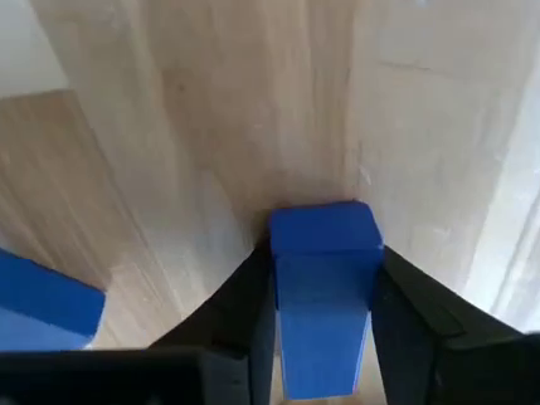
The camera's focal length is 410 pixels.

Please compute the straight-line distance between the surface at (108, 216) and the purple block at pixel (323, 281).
Approximately 2.1 inches
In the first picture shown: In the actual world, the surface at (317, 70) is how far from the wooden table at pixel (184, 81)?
Approximately 1.0 inches
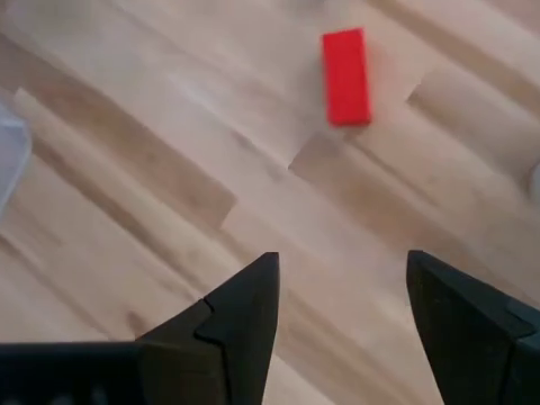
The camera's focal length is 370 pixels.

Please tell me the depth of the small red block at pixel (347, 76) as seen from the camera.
Approximately 9.5 inches
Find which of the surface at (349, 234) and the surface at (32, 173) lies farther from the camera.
The surface at (32, 173)
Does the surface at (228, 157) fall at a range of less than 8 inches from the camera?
No
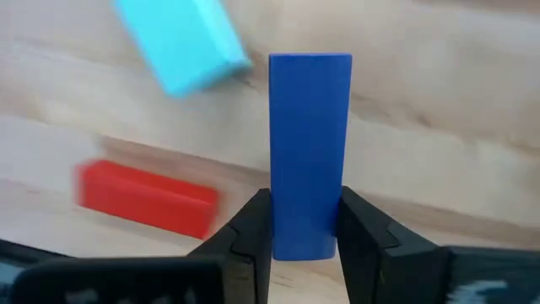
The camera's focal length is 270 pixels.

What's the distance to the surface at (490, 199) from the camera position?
Approximately 5.2 inches
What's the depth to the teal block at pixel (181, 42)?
Approximately 3.9 inches
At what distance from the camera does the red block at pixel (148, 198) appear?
Approximately 5.7 inches
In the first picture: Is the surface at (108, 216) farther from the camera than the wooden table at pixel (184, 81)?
Yes
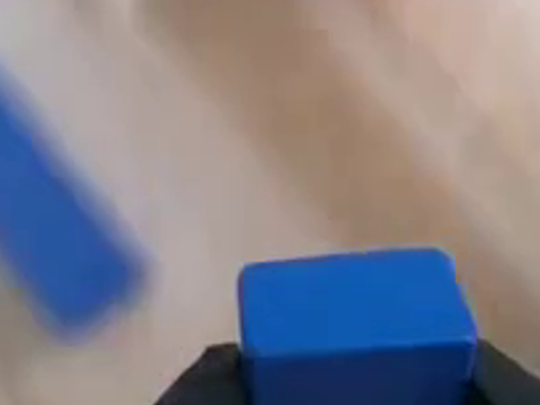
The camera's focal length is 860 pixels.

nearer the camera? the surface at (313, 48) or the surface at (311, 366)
The surface at (311, 366)
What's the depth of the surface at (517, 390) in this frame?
Approximately 3.5 inches
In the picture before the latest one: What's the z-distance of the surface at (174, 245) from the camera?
Approximately 6.8 inches
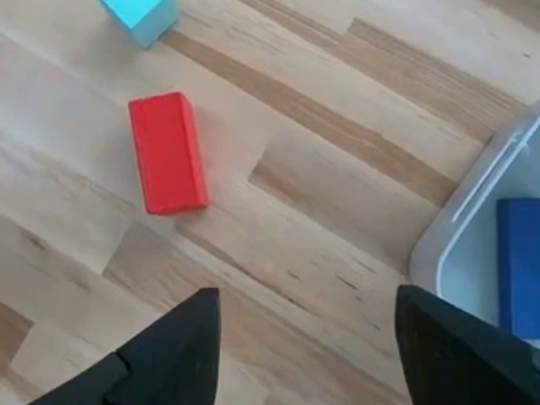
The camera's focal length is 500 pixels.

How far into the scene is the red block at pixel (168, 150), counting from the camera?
Approximately 10.3 inches
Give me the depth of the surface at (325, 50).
Approximately 11.7 inches
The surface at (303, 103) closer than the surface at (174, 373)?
No
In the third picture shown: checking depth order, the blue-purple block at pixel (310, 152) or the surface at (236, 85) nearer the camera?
The blue-purple block at pixel (310, 152)
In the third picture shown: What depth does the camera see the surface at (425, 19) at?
Approximately 4.4 inches
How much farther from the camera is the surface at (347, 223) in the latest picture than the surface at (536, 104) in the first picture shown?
8.0 inches
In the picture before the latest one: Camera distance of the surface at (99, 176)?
Approximately 8.6 inches
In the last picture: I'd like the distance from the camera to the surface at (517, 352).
Approximately 2.8 inches
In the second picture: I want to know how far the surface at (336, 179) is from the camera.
Approximately 11.0 inches
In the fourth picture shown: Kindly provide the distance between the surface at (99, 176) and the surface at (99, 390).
Approximately 2.1 inches
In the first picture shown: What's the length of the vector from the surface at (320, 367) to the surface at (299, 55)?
Approximately 3.3 inches
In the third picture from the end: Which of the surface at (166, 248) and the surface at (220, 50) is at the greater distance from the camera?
The surface at (166, 248)
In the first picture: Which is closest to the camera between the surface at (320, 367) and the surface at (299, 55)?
The surface at (299, 55)
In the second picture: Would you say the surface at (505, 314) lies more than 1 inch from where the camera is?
Yes
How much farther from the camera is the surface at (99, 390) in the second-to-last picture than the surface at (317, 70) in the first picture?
5.1 inches
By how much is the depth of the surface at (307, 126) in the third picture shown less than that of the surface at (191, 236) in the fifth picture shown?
8.1 inches
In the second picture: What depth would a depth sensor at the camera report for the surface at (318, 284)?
Approximately 11.4 inches
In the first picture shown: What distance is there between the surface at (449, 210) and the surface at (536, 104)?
Approximately 1.3 inches
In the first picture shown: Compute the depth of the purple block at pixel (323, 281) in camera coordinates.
Approximately 3.6 inches
